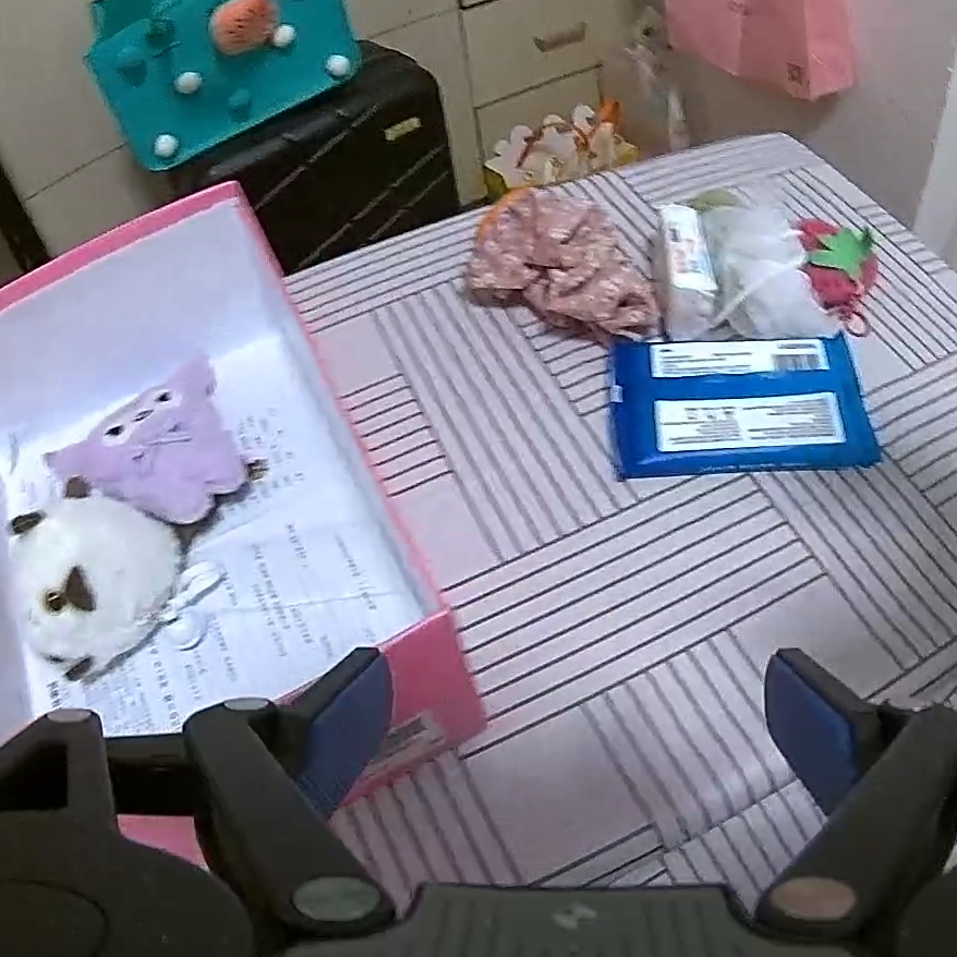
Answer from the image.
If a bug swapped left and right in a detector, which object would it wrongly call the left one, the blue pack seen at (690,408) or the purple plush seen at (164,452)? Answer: The blue pack.
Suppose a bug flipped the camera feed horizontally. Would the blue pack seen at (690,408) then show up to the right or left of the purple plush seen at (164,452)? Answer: Left.
